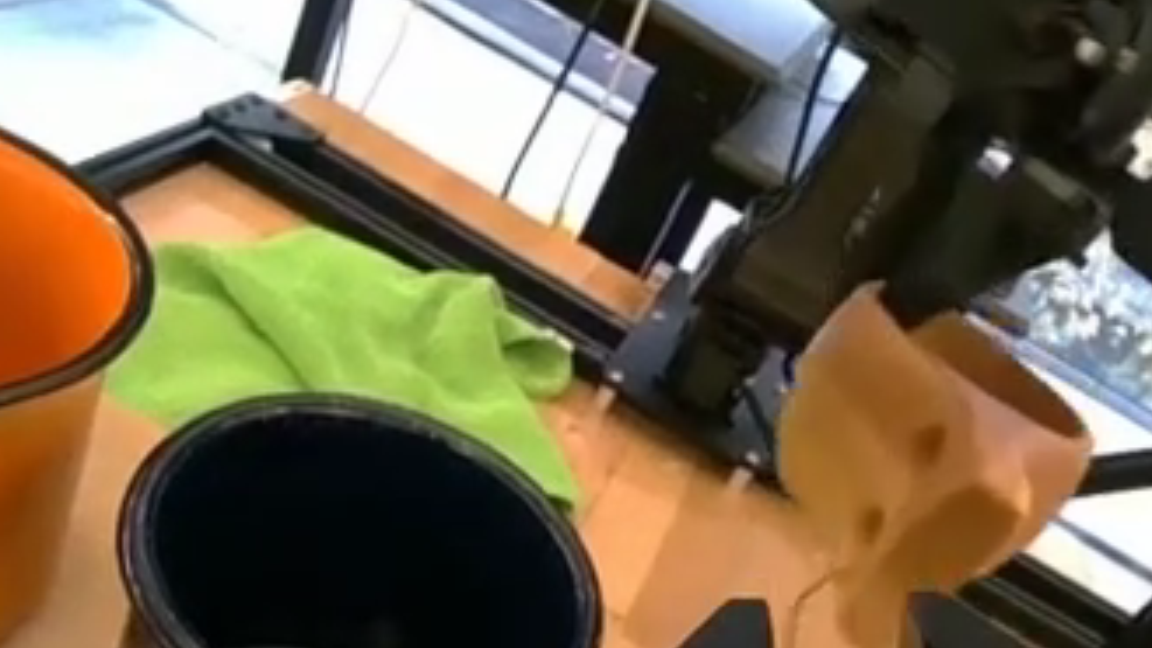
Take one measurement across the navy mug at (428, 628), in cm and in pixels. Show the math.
Real size ~ 9.5 cm
Edges: (131, 628), (597, 628)
Size in pixels = 597 - 131 = 466 px
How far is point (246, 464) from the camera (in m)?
0.262
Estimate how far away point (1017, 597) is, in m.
0.802
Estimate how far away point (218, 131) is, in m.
0.754
